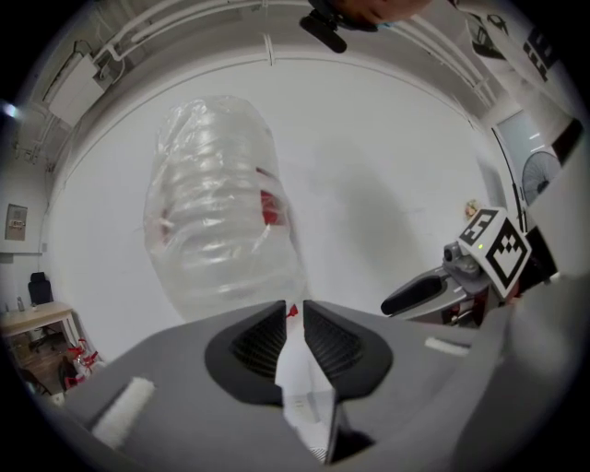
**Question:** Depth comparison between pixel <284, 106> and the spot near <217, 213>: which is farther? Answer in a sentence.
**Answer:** Seen from the camera, of pixel <284, 106> and the spot near <217, 213> the further one is pixel <284, 106>.

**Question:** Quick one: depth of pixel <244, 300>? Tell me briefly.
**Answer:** In camera coordinates, pixel <244, 300> has a depth of 185 mm.

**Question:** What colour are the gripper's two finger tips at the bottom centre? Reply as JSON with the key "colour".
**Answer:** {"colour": "black"}

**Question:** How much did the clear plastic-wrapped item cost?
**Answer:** I can't tell its price from the photo.

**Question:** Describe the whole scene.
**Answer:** This is a fisheye view of an indoor room with a large white surface, pipes along the top and a wooden table at the left. A clear, ribbed item in plastic wrapping with some red on it is in front of the gripper. On the right there is another gripper-like device with a cube bearing black and white square markers.

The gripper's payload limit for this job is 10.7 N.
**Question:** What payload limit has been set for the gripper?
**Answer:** The gripper's payload limit is 10.7 N.

